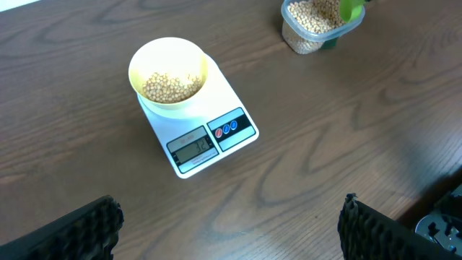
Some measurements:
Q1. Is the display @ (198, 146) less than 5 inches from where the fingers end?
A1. no

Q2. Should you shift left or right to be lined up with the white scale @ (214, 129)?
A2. left

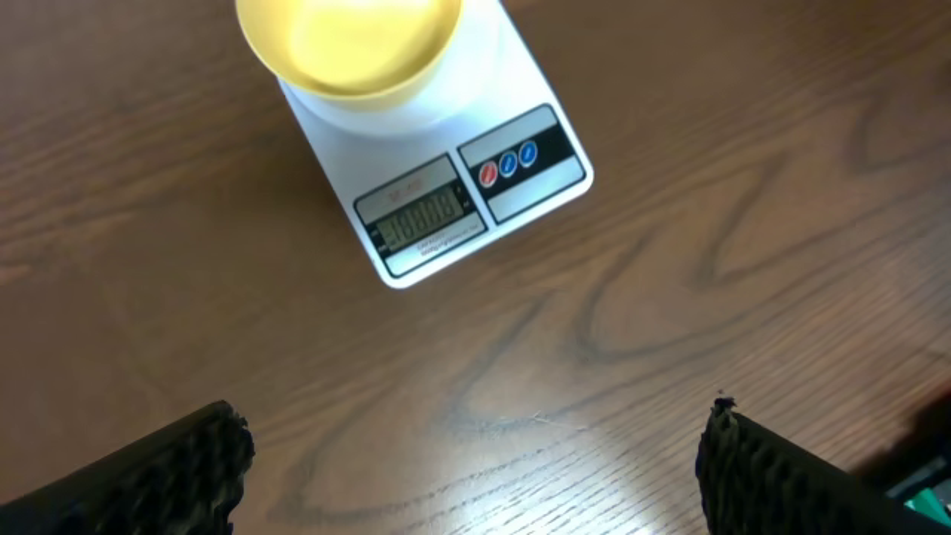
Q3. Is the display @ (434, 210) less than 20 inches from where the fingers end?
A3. yes

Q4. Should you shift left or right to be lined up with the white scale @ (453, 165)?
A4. left

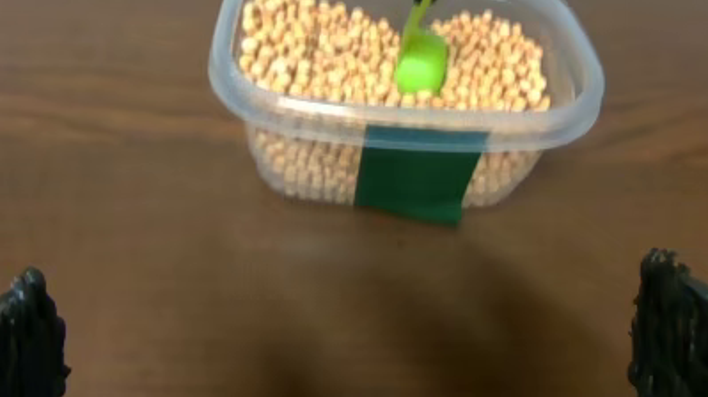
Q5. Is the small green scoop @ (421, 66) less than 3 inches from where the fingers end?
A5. no

